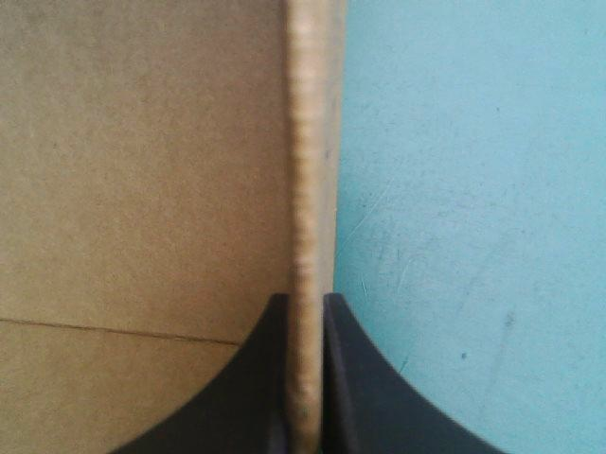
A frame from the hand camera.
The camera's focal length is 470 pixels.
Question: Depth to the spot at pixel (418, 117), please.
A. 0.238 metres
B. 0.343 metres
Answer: B

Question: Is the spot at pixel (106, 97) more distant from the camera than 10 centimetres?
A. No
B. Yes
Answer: B

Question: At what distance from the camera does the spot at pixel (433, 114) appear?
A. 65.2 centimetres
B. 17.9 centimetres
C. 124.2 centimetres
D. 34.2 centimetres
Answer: D

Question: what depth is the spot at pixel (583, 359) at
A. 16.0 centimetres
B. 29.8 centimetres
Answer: B

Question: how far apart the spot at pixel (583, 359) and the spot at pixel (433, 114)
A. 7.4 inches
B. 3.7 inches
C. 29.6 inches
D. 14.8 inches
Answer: A

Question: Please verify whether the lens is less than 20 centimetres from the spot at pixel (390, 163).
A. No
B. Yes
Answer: A

